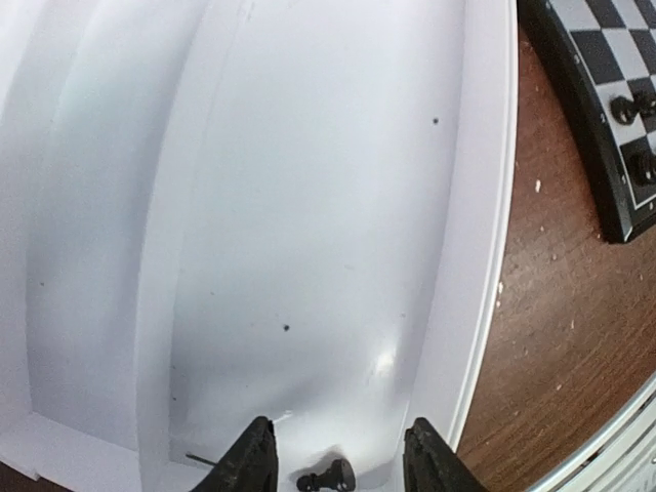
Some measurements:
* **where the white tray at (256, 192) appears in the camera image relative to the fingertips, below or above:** Above
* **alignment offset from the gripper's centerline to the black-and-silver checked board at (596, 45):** 13 centimetres to the right; 14 centimetres up
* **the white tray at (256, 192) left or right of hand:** Left
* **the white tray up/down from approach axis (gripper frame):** 6 centimetres up
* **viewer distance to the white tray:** 12 centimetres
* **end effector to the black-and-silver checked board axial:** 10 centimetres
